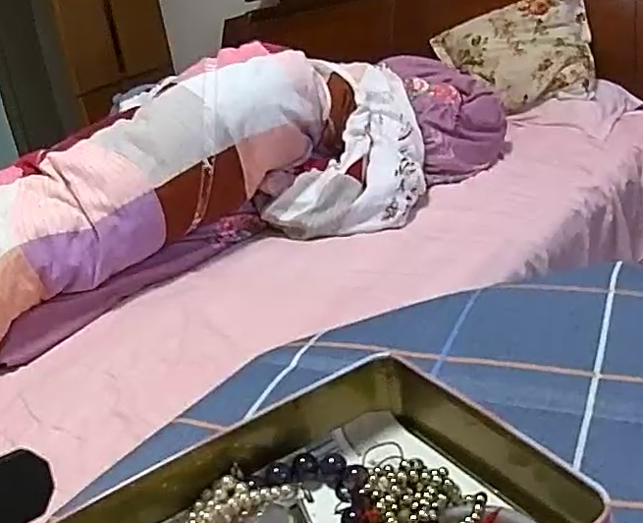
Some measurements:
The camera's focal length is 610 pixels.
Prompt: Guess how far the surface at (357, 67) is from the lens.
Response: 1263 millimeters

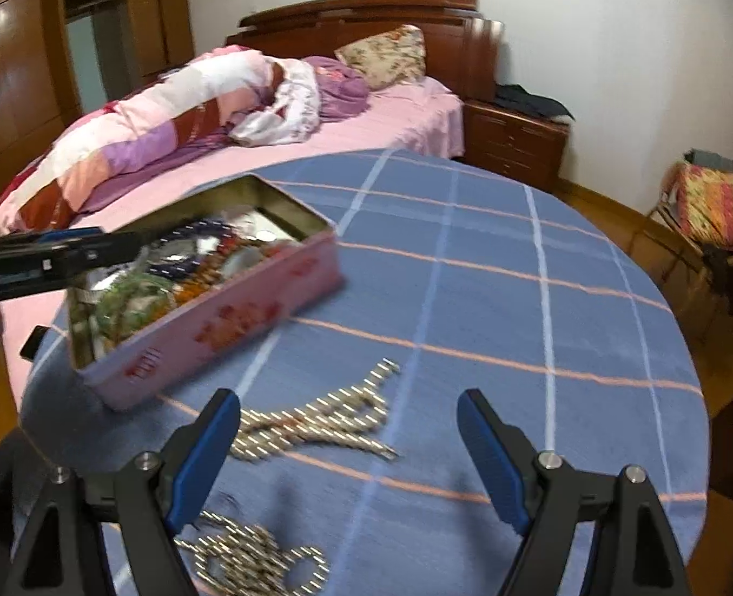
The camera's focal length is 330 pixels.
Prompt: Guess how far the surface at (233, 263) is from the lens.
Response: 243 millimeters

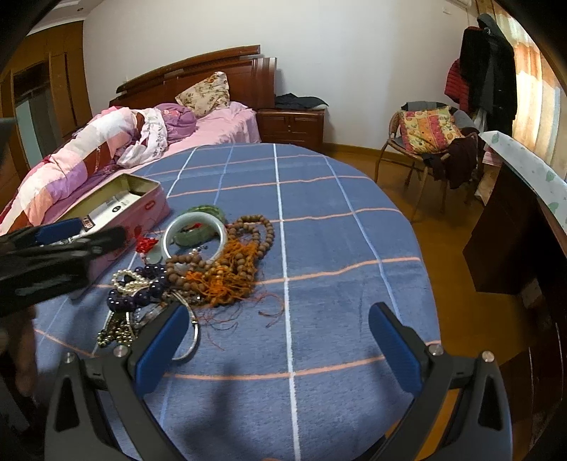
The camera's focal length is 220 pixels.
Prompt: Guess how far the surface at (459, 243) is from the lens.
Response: 1023 millimeters

